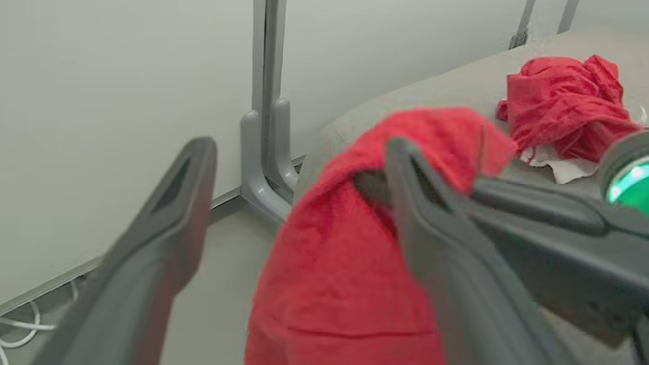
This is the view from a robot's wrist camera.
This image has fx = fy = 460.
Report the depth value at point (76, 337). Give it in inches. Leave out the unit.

2.5

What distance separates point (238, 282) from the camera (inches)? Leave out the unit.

32.1

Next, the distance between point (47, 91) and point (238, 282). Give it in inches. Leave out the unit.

17.4

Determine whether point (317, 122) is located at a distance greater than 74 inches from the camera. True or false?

false

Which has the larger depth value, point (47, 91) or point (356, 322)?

point (47, 91)

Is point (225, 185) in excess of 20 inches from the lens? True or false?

true

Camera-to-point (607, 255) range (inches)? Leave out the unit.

4.4

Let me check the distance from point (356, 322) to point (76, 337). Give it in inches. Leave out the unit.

3.0

